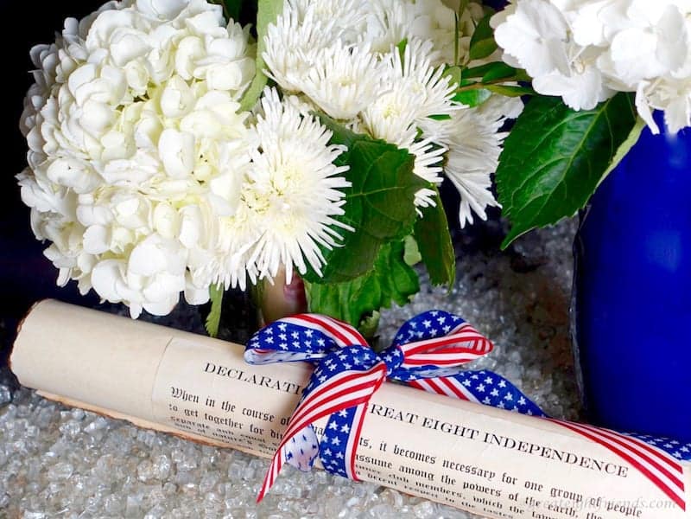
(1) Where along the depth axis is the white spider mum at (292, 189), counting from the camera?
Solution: About 57.7 centimeters.
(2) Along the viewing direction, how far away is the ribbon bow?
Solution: About 62.1 centimeters.
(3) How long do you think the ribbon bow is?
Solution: It's 11.5 centimeters long.
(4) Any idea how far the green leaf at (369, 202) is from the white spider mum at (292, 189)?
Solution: Around 3.9 centimeters.
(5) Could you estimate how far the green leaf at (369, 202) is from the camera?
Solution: I'd say 59.7 centimeters.
